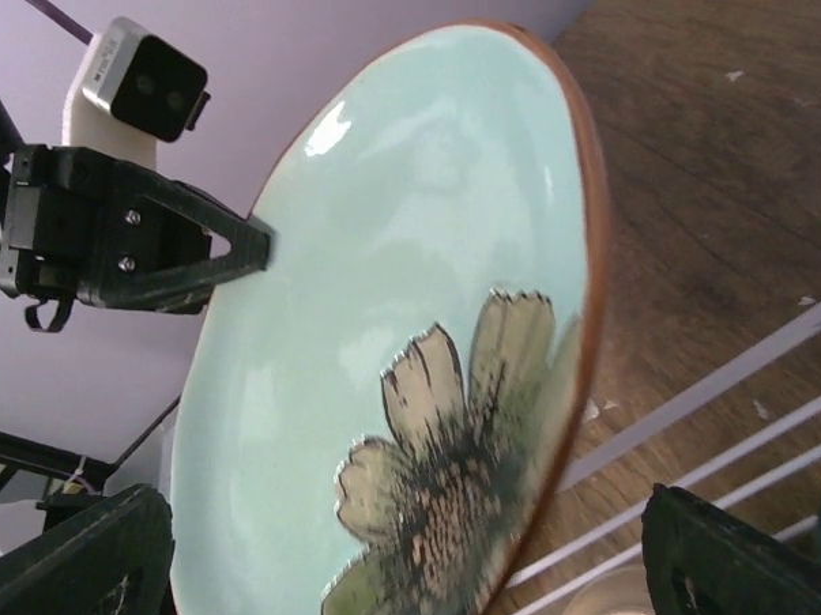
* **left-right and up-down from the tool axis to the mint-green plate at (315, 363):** 0.033 meters to the left / 0.021 meters down
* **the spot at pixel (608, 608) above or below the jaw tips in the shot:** below
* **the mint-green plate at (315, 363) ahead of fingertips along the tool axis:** 0.094 meters
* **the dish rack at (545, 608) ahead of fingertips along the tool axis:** 0.120 meters
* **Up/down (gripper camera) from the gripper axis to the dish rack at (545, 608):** down
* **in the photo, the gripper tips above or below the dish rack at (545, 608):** above
